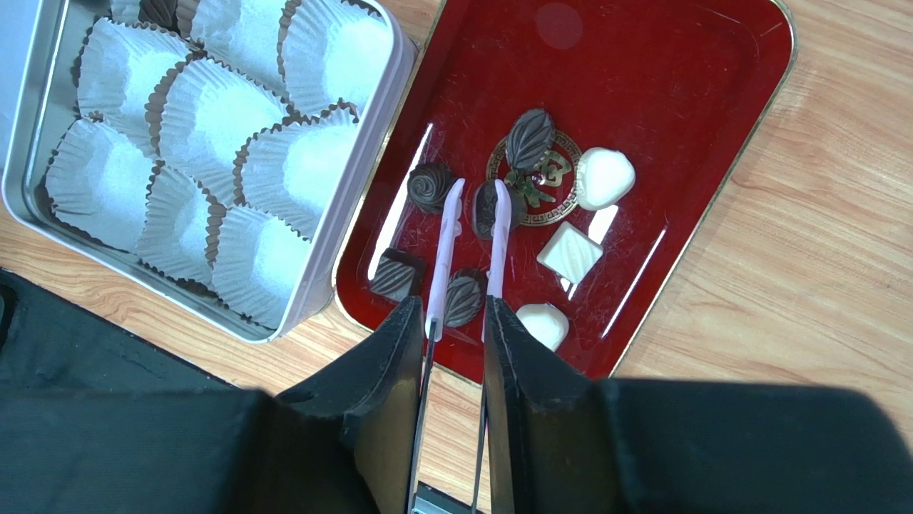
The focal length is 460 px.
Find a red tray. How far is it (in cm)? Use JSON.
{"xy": [654, 73], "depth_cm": 23.9}
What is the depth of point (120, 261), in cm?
26.3
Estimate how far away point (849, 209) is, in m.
0.236
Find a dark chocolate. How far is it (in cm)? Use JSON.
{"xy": [432, 179], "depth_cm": 25.0}
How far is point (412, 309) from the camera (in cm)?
13.1
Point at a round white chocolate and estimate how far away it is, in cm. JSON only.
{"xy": [603, 168], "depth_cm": 23.9}
